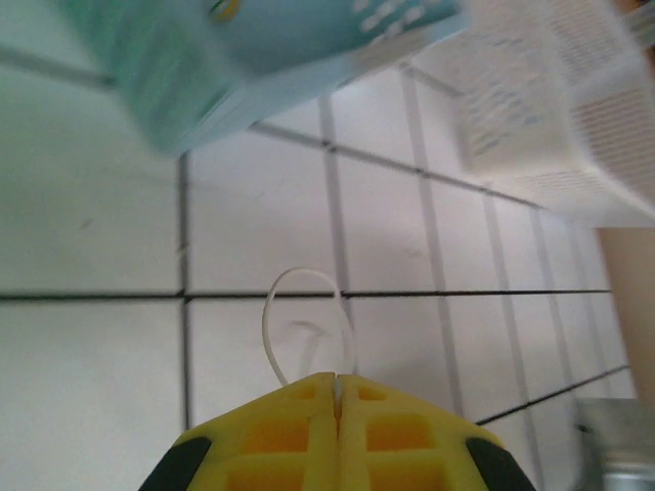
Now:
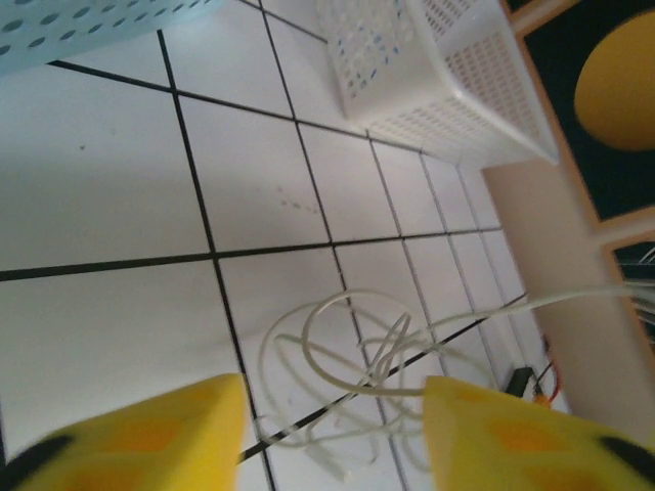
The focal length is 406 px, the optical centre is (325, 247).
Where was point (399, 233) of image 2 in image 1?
[504, 288]
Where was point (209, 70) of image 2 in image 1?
[356, 125]
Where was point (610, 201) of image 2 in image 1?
out of view
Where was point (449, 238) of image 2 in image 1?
[552, 298]
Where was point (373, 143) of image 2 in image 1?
[488, 196]
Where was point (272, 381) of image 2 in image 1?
hidden
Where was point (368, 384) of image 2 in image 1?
hidden
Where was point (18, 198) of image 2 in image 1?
[212, 234]
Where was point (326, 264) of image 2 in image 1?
[434, 312]
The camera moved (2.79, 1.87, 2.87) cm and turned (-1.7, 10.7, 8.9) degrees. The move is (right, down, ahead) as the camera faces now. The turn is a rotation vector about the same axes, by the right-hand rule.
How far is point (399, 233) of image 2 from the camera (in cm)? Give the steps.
Same point in image 1: (504, 288)
Lens distortion: small
Corrected for the turn = (504, 288) rotated by (1.7, -10.7, -8.9) degrees = (422, 253)
Disparity in x = 422 - 399 = 23 px
Pixels from centre = 422 - 325 = 97 px
Depth = (focal length × move right - pixels from centre × move ahead) / disparity = (406 × 2.79 - 97 × 2.87) / 23 = (1132.74 - 278.39) / 23 = 854.35 / 23 = 37.1 cm
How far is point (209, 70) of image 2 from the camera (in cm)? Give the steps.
Same point in image 1: (356, 125)
Lens distortion: small
Corrected for the turn = (356, 125) rotated by (1.7, -10.7, -8.9) degrees = (260, 113)
Disparity in x = 260 - 209 = 51 px
Pixels from centre = 260 - 325 = -65 px
Depth = (focal length × move right - pixels from centre × move ahead) / disparity = (406 × 2.79 - (-65) × 2.87) / 51 = (1132.74 - (-186.55)) / 51 = 1319.29 / 51 = 25.9 cm
